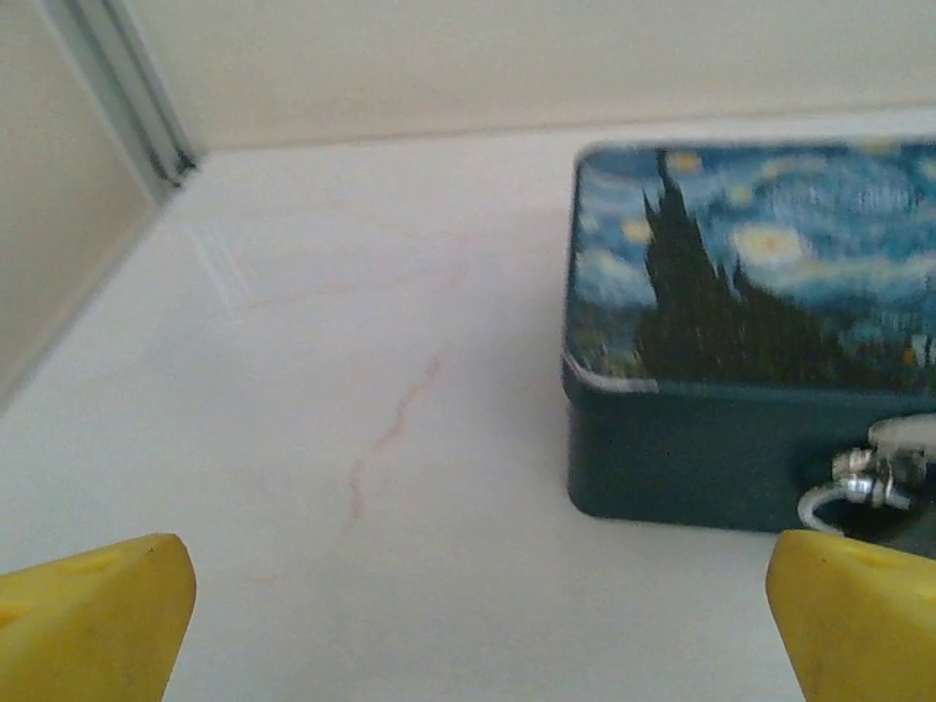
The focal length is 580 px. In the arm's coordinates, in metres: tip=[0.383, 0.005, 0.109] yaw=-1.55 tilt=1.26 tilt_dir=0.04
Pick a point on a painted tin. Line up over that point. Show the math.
Painted tin: pixel (746, 278)
Going straight down, the gripper lands: below the image
Error right in the image ≈ 0.079 m
Error up in the image ≈ 0.092 m
Image right, in the arm's axes = (cos(yaw), sin(yaw)) = (cos(-1.55), sin(-1.55)) = (0.021, -1.000)
Image up, in the arm's axes = (-sin(yaw), cos(yaw)) = (1.000, 0.021)
Move = error right × image right + error up × image up = 0.079 × (0.021, -1.000) + 0.092 × (1.000, 0.021) = (0.094, -0.077) m
Goal = tip + move = (0.383, 0.005) + (0.094, -0.077) = (0.477, -0.072) m
Distance to move = √(0.094² + (-0.077)²) = 0.122 m
Lined up to begin with (within 0.02 m)? 0.122 ≥ 0.02, so no
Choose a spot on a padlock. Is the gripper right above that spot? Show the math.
Padlock: pixel (875, 474)
Going straight down, the gripper lands: below the image
Error right in the image ≈ 0.104 m
Error up in the image ≈ 0.044 m
Image right, in the arm's axes = (cos(yaw), sin(yaw)) = (cos(-1.55), sin(-1.55)) = (0.021, -1.000)
Image up, in the arm's axes = (-sin(yaw), cos(yaw)) = (1.000, 0.021)
Move = error right × image right + error up × image up = 0.104 × (0.021, -1.000) + 0.044 × (1.000, 0.021) = (0.046, -0.103) m
Goal = tip + move = (0.383, 0.005) + (0.046, -0.103) = (0.429, -0.098) m
Distance to move = √(0.046² + (-0.103)²) = 0.113 m
Lined up (within 0.02 m)? 0.113 ≥ 0.02, so no
